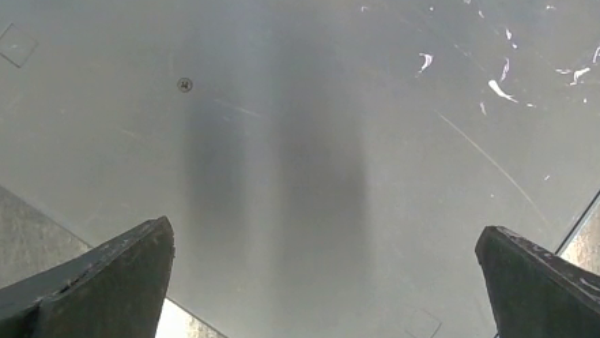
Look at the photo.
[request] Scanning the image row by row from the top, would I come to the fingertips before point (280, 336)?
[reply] Yes.
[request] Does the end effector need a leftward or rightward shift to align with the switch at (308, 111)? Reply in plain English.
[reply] Left, I think.
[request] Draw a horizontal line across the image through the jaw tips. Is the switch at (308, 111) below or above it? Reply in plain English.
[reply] In the image, the switch at (308, 111) is above the jaw tips.
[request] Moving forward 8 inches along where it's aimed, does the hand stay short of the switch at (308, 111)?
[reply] No.
